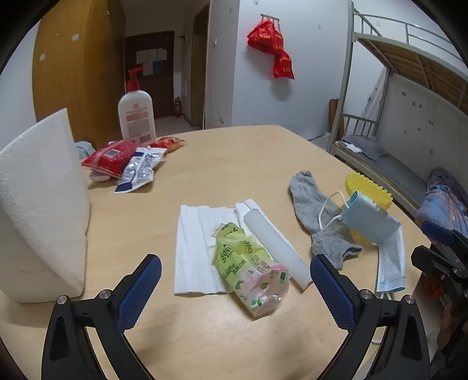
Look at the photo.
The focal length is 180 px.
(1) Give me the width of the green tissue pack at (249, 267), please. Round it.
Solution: 5 centimeters
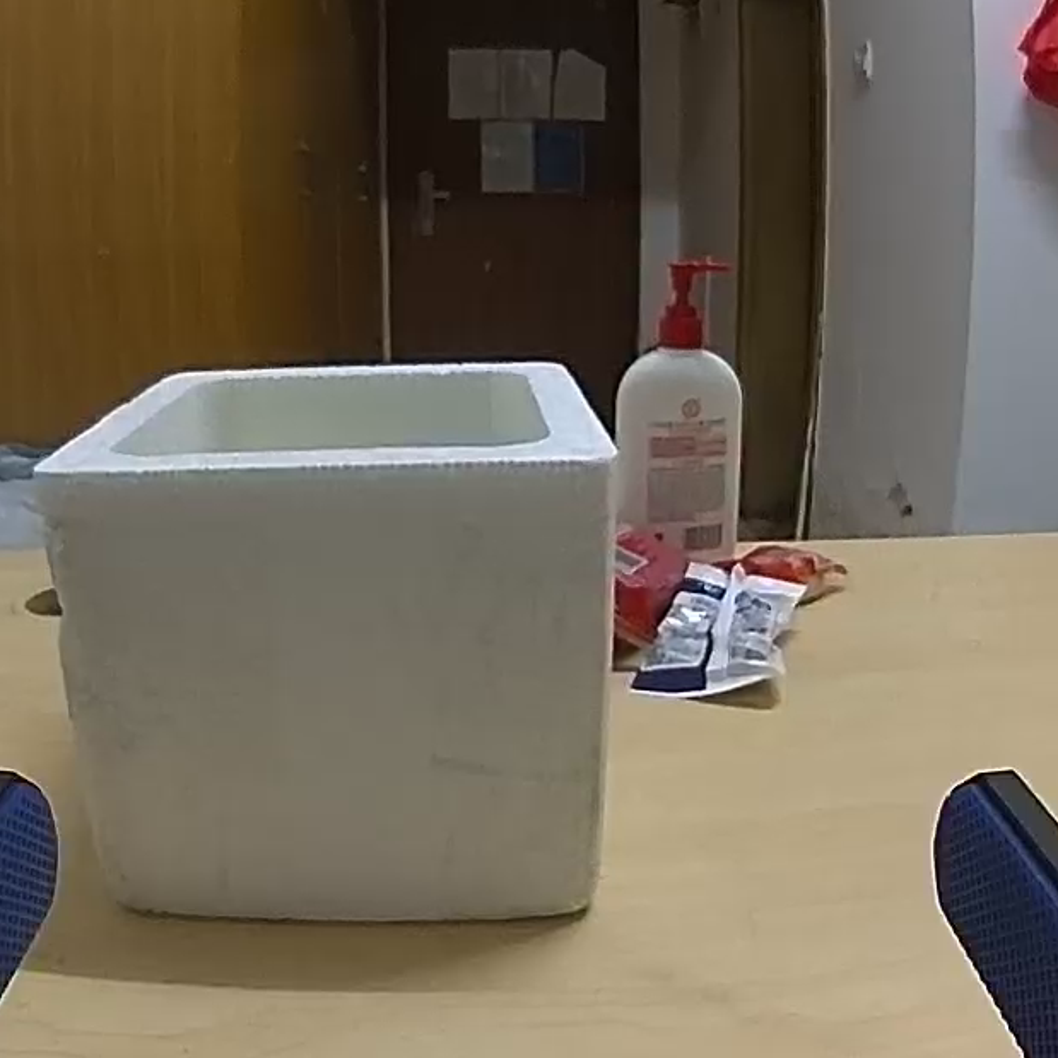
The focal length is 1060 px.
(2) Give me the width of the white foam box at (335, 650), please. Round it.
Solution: 17 centimeters
